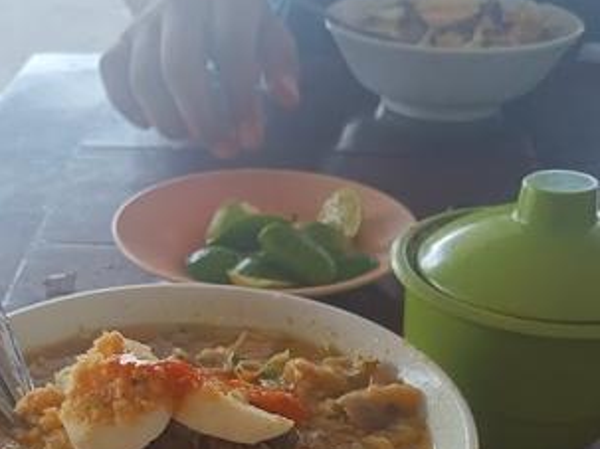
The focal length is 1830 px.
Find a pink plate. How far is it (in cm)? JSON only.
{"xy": [264, 188], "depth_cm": 86.1}
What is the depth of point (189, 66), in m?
0.91
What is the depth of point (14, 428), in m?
0.61
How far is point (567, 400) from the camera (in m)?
0.63
